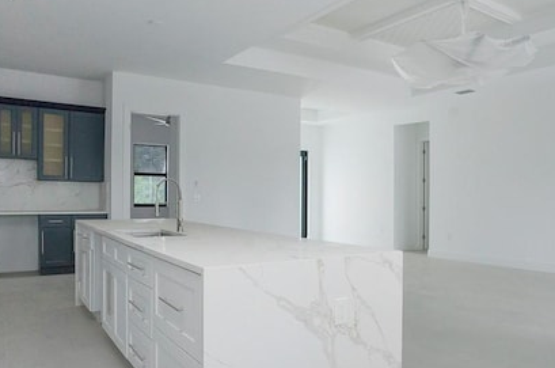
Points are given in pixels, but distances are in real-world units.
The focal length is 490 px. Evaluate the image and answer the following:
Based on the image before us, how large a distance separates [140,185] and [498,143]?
568 cm

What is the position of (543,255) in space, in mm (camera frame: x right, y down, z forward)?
(3939, 1065, 6752)

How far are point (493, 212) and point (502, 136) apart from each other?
1.24 m

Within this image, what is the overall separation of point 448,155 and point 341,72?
2.76m

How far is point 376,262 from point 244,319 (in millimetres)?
722

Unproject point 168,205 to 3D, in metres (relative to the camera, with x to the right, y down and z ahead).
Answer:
(-1.62, 0.33, 7.65)

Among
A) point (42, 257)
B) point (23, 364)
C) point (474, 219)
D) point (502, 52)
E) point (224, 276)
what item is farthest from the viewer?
point (474, 219)

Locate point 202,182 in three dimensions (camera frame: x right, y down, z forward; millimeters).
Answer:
(-1083, -19, 7441)

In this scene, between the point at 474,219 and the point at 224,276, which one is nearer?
the point at 224,276

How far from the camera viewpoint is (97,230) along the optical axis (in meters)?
3.85

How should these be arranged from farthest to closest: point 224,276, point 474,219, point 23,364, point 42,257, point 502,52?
point 474,219 > point 42,257 > point 502,52 > point 23,364 > point 224,276

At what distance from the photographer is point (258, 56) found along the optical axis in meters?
6.37

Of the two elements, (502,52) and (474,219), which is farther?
(474,219)

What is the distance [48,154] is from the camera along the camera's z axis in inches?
272

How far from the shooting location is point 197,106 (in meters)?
7.42

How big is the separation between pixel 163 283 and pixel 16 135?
206 inches

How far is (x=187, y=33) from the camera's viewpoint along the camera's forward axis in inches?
200

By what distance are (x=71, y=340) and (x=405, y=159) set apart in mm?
7451

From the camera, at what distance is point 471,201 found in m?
7.92

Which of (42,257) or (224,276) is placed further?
(42,257)

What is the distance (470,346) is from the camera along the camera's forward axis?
11.1 feet

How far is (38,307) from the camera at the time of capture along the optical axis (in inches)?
193

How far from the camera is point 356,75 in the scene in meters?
7.11
